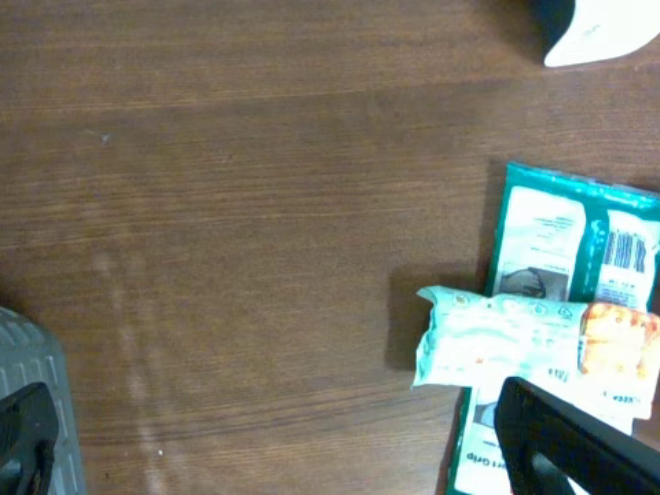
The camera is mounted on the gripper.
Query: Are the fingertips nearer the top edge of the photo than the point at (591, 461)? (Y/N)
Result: Y.
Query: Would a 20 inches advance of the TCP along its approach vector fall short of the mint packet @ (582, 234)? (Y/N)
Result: N.
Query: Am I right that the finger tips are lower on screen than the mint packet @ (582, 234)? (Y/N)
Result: Y.
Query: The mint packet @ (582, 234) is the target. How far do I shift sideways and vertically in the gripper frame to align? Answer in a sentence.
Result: It's 9.6 inches to the right and 2.9 inches down in the gripper's frame.
